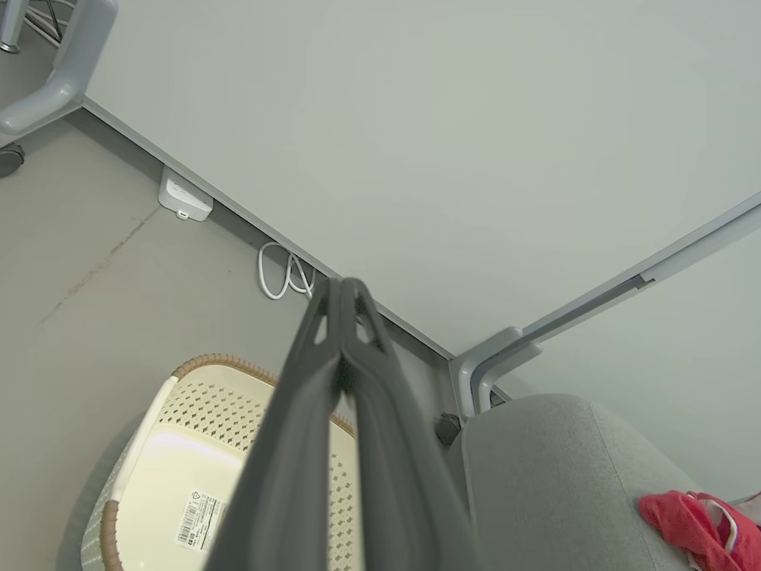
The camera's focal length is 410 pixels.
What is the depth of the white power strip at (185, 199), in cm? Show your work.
True size ≈ 9.6 cm
Edge pixels: (161, 183), (207, 215)
Size in the image = √((207 - 161)² + (215 - 183)²) = 56 px
Distance from the camera = focal length · true size / size in the image = 410 · 9.6 / 56 = 70.3 cm
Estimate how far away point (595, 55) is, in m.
0.55
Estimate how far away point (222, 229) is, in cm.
79.7
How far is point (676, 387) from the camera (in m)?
0.95
